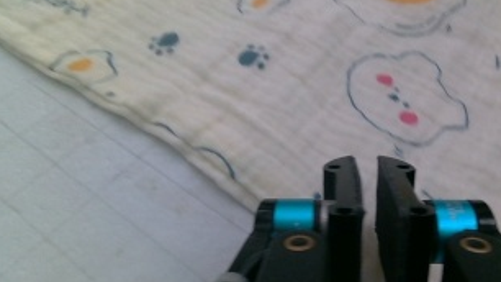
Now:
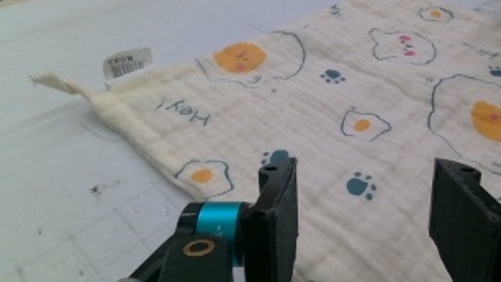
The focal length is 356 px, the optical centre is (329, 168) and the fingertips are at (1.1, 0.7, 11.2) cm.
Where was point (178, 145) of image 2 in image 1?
[52, 38]
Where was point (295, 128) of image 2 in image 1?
[186, 11]
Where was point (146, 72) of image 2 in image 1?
out of view
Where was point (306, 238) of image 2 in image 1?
[194, 111]
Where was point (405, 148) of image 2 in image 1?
[303, 18]
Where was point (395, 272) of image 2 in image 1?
[284, 131]
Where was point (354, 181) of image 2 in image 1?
[246, 53]
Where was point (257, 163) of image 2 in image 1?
[145, 48]
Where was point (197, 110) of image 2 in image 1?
[73, 1]
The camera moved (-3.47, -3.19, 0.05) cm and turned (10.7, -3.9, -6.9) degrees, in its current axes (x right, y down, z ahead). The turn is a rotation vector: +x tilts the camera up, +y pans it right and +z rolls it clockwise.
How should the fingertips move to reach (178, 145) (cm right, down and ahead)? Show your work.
Same point in image 1: (52, 38)
Lens distortion: small
Corrected for the turn = (52, 38) rotated by (-10.7, 3.9, 6.9) degrees = (114, 86)
Parallax in x = 114 - 178 = -64 px
Pixels from centre = 114 - 329 = -215 px
Depth = (focal length * move right - pixels from centre * move ahead) / parallax = (356 * (-3.47) - (-215) * 0.05) / (-64) = (-1235.32 - (-10.75)) / (-64) = -1224.57 / (-64) = 19.1 cm
Right of the camera = (x - centre x) * depth / focal length = (178 - 329) * 19.1 / 356 = -8.1 cm
Down from the camera = (y - centre y) * depth / focal length = (145 - 168) * 19.1 / 356 = -1.2 cm
From the fingertips = (right, down, depth) - fingertips = (-8.1, -1.2, 19.1) - (1.1, 0.7, 11.2) = (-9.2, -1.9, 7.9) cm
Between the fingers? no
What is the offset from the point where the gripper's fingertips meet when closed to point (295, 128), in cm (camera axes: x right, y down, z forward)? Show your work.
Same point in image 1: (186, 11)
Lens distortion: small
Corrected for the turn = (186, 11) rotated by (-10.7, 3.9, 6.9) degrees = (236, 75)
Parallax in x = 236 - 295 = -59 px
Pixels from centre = 236 - 329 = -93 px
Depth = (focal length * move right - pixels from centre * move ahead) / parallax = (356 * (-3.47) - (-93) * 0.05) / (-59) = (-1235.32 - (-4.65)) / (-59) = -1230.67 / (-59) = 20.9 cm
Right of the camera = (x - centre x) * depth / focal length = (295 - 329) * 20.9 / 356 = -2.0 cm
Down from the camera = (y - centre y) * depth / focal length = (128 - 168) * 20.9 / 356 = -2.3 cm
From the fingertips = (right, down, depth) - fingertips = (-2.0, -2.3, 20.9) - (1.1, 0.7, 11.2) = (-3.1, -3.0, 9.7) cm
Between the fingers? no
